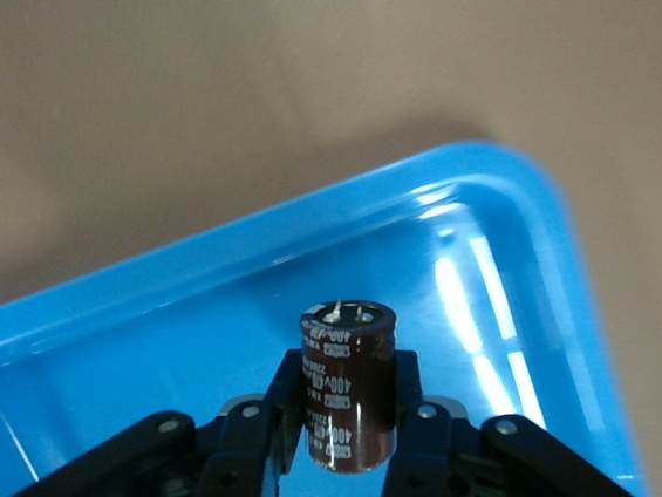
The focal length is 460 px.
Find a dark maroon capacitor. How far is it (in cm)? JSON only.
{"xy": [347, 335], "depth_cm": 12.8}
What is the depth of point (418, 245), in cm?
18.4
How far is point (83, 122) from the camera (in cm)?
17.4
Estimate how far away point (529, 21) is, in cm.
17.6
